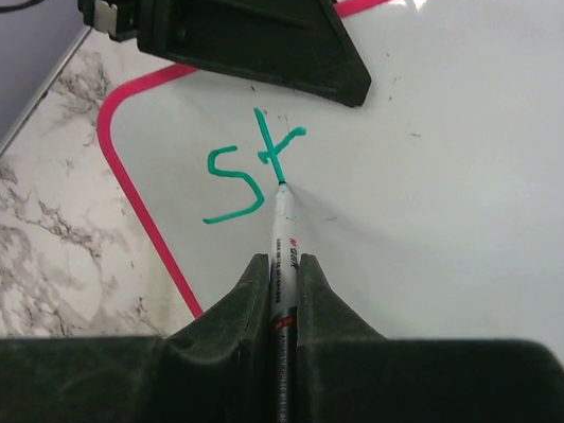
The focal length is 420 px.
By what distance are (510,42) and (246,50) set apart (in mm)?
103

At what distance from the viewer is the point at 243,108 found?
6.96 inches

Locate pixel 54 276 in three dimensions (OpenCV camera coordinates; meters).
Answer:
(-0.221, 0.063, 0.416)

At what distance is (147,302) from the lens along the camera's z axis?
1.243 ft

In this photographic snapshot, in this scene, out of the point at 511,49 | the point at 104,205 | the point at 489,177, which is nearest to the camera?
the point at 511,49

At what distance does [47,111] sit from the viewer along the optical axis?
1.541 ft

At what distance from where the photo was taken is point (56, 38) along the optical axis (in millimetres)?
501

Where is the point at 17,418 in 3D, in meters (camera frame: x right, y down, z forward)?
(-0.020, 0.015, 0.032)

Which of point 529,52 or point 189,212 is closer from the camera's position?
point 529,52

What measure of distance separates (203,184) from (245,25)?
0.239ft

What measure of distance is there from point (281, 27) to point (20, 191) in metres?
0.413

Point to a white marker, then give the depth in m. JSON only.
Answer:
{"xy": [285, 240], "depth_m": 0.143}

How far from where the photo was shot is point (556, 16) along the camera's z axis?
15.2cm

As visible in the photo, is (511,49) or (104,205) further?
(104,205)

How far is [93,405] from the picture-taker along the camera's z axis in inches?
1.26

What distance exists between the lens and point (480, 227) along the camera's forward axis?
19.4 centimetres

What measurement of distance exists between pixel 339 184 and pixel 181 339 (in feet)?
0.418

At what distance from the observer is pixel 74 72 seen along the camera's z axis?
472 mm
